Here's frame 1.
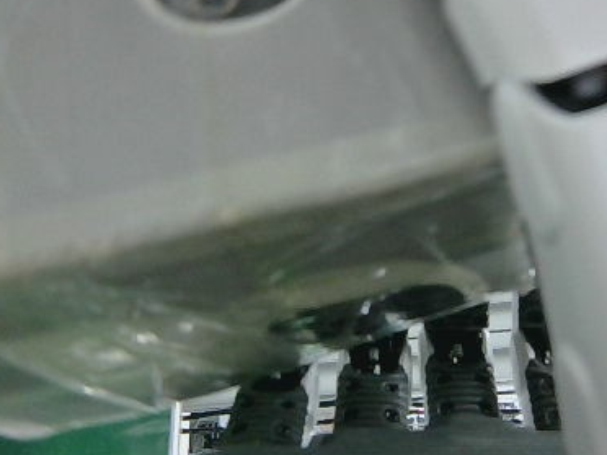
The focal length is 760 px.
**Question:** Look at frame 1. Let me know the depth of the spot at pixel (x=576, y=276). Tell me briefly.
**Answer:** Close to 9.4 centimeters.

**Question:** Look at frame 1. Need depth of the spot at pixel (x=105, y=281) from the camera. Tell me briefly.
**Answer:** Maybe 16.5 centimeters.

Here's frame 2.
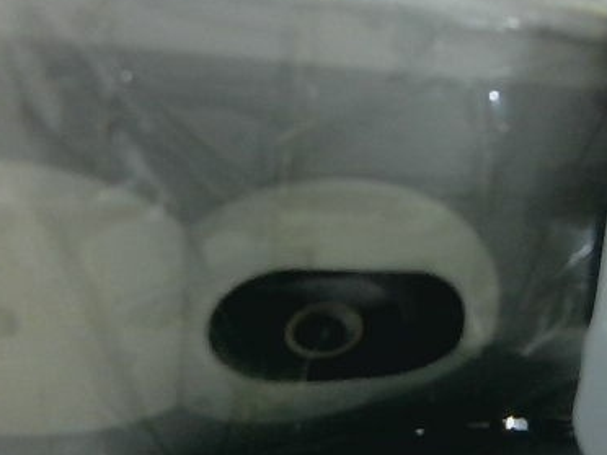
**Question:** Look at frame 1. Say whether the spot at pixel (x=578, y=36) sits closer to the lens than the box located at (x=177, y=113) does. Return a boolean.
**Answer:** true

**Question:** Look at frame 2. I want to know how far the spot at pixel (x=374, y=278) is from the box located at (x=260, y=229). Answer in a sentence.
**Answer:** My estimate is 2.4 centimeters.

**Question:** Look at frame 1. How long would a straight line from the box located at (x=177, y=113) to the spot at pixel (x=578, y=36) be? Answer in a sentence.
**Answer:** I get 8.6 centimeters.

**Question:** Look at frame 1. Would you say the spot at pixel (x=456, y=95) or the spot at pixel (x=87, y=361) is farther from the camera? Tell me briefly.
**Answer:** The spot at pixel (x=87, y=361).

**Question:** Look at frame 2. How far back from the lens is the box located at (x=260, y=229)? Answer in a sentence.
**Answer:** That's 13.6 centimeters.

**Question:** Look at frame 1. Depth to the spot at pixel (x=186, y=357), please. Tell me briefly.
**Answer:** Around 21.9 centimeters.

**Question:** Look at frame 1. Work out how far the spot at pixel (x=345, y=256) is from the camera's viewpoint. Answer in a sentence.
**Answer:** It's about 17.0 centimeters away.

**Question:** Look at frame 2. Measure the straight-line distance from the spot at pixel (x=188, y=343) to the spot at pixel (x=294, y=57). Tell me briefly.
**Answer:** Approximately 6.3 centimeters.

